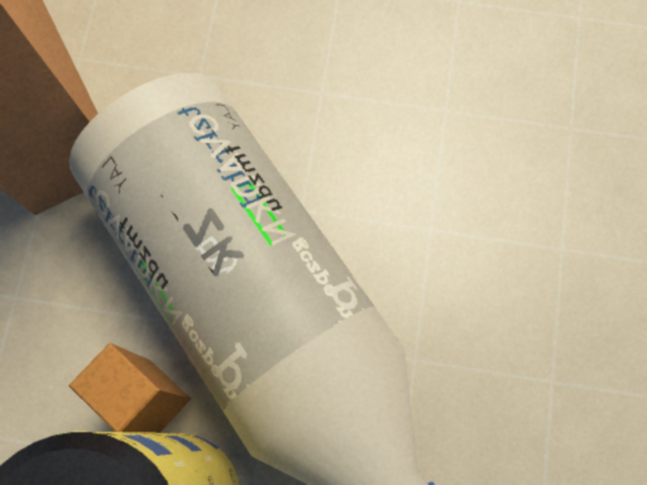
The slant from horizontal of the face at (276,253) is 21°.
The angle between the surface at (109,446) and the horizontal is 45°.
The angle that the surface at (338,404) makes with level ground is 30°.
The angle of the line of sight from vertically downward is 15°.
